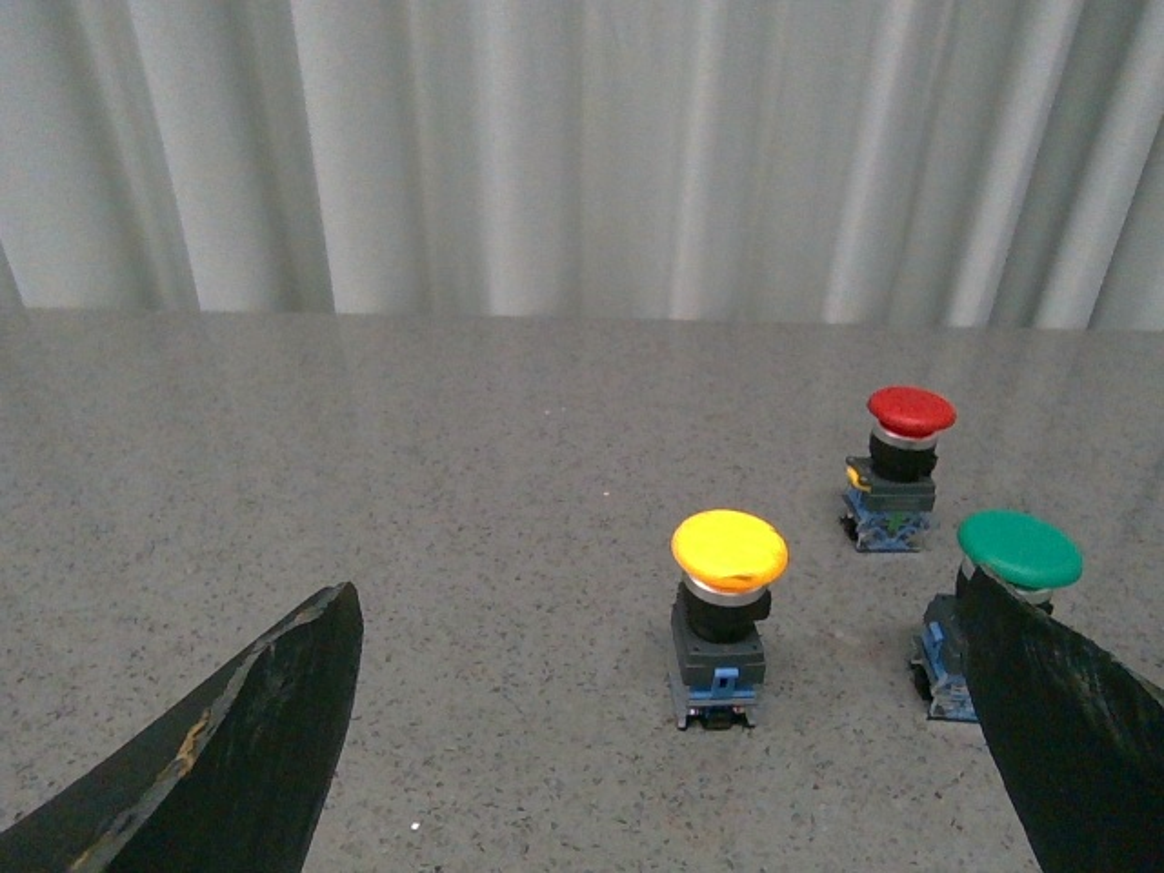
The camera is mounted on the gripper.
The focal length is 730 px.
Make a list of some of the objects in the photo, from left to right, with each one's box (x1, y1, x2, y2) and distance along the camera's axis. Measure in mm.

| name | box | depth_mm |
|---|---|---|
| white curtain | [0, 0, 1164, 329] | 594 |
| yellow push button | [671, 509, 789, 593] | 243 |
| red push button | [868, 386, 957, 440] | 329 |
| green push button | [958, 509, 1082, 589] | 247 |

